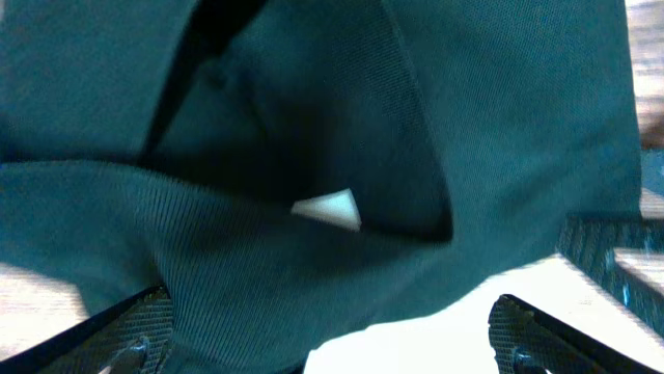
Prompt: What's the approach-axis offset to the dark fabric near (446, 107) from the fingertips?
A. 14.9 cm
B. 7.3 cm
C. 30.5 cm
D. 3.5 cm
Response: B

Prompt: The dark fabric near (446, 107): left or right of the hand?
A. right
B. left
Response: A

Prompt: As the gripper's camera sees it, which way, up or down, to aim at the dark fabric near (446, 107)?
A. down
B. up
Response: B

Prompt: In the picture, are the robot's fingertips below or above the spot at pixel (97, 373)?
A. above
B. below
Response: A

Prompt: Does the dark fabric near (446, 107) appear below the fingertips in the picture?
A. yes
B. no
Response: B

